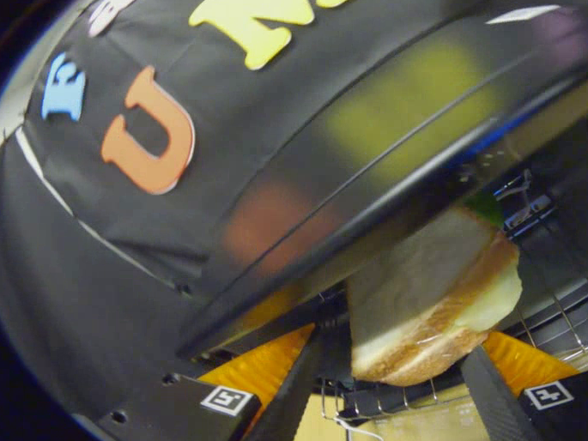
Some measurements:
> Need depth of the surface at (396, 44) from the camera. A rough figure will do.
393 millimeters
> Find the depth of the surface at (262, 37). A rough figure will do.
445 millimeters
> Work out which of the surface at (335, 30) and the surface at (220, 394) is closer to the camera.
the surface at (220, 394)
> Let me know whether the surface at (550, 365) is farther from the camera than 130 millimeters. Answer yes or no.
no
